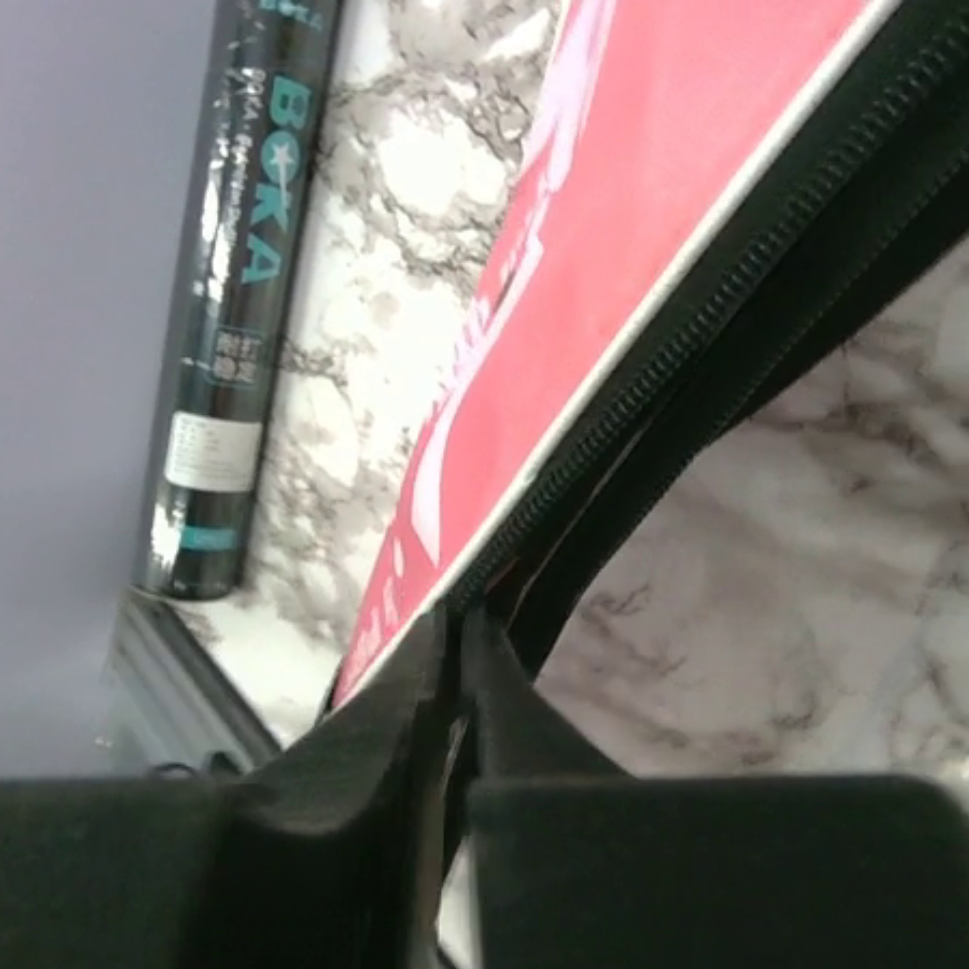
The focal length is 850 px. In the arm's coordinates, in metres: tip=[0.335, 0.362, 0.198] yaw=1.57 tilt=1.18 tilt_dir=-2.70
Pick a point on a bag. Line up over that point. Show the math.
Bag: pixel (748, 173)
Going straight down, the gripper lands at: (871, 620)
Error right in the picture ≈ 0.064 m, ignoring height (the point only appears left of the landing spot because of the viewpoint)
Error up in the picture ≈ 0.056 m
Picture right, in the arm's axes = (cos(yaw), sin(yaw)) = (cos(1.57), sin(1.57)) = (0.001, 1.000)
Picture up, in the arm's axes = (-sin(yaw), cos(yaw)) = (-1.000, 0.001)
Move = error right × picture right + error up × picture up = 0.064 × (0.001, 1.000) + 0.056 × (-1.000, 0.001) = (-0.056, 0.064) m
Goal = tip + move = (0.335, 0.362) + (-0.056, 0.064) = (0.279, 0.426) m
Distance to move = √((-0.056)² + 0.064²) = 0.085 m
Lined up before moving (within 0.02 m)? 0.085 ≥ 0.02, so no
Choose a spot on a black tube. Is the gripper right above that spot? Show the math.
Black tube: pixel (274, 44)
Going straight down, the gripper lands at: (871, 620)
Error right in the picture ≈ -0.277 m
Error up in the picture ≈ 0.319 m
Picture right, in the arm's axes = (cos(yaw), sin(yaw)) = (cos(1.57), sin(1.57)) = (0.001, 1.000)
Picture up, in the arm's axes = (-sin(yaw), cos(yaw)) = (-1.000, 0.001)
Move = error right × picture right + error up × picture up = -0.277 × (0.001, 1.000) + 0.319 × (-1.000, 0.001) = (-0.319, -0.277) m
Goal = tip + move = (0.335, 0.362) + (-0.319, -0.277) = (0.016, 0.085) m
Distance to move = √((-0.319)² + (-0.277)²) = 0.422 m
Lined up (within 0.02 m)? 0.422 ≥ 0.02, so no
